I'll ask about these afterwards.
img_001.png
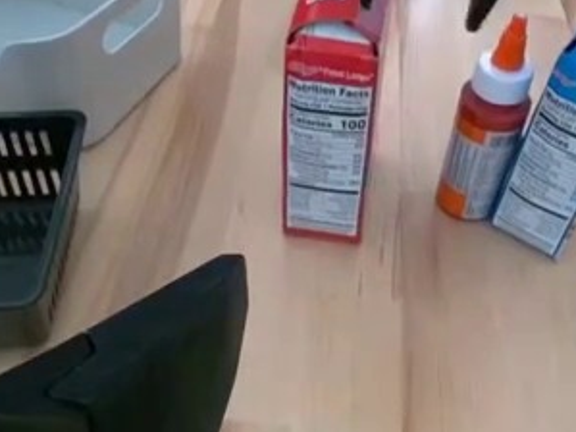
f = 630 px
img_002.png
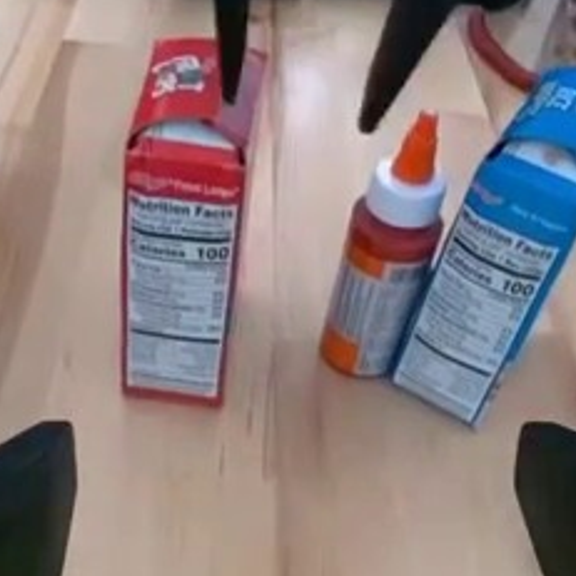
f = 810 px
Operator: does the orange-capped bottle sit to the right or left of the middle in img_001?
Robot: right
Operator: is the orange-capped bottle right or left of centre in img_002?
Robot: right
